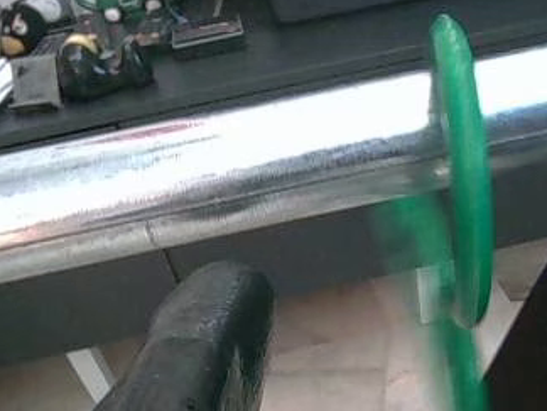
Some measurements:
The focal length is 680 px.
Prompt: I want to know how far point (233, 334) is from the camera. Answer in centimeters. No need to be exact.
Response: 8 cm.

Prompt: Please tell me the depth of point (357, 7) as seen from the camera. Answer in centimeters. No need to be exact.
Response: 91 cm.

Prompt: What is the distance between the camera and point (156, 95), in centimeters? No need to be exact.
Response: 83 cm.

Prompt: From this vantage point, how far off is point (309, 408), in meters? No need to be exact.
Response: 1.07 m.

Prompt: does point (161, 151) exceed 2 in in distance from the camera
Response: Yes.

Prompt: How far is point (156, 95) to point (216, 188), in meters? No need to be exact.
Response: 0.73 m.

